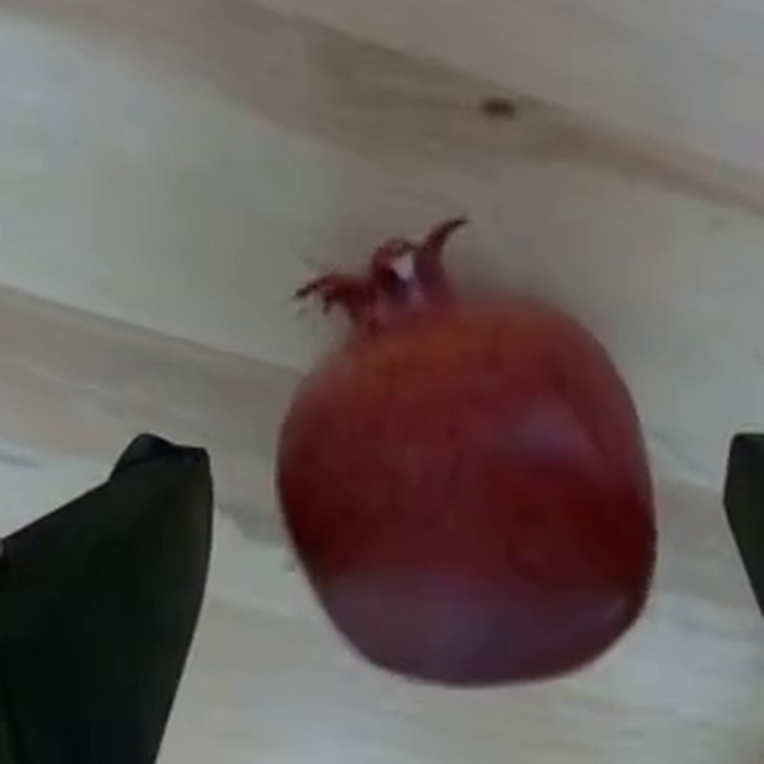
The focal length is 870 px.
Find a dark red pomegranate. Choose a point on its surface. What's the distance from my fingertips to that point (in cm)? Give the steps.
Where the fingertips would meet: at (467, 465), depth ≈ 11.0 cm
Dark red pomegranate: at (467, 488), depth ≈ 9.5 cm
Forward = object depth - fingertip depth = 9.5 - 11.0 = -1.5 cm
Right of the fingertips ≈ -0.1 cm
Down from the fingertips ≈ 0.0 cm
Total distance = sqrt(forward^2 + right^2 + down^2) = sqrt((-1.5)^2 + (-0.1)^2 + 0.0^2) = 1.5 cm
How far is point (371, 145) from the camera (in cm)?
11.3
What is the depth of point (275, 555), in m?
0.144
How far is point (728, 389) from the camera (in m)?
0.128
